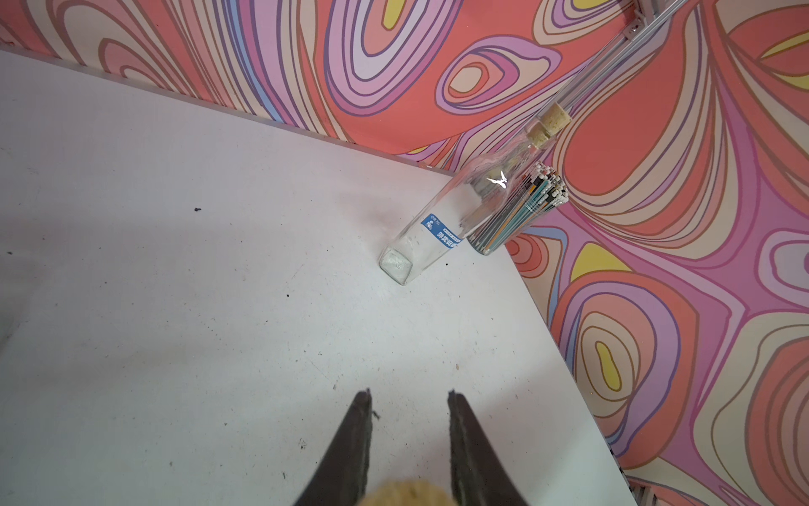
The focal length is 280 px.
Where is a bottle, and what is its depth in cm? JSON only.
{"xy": [470, 199], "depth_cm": 30.1}
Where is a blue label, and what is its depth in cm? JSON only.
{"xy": [434, 225], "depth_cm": 33.3}
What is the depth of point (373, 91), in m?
0.481
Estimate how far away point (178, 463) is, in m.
0.200
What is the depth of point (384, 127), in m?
0.553
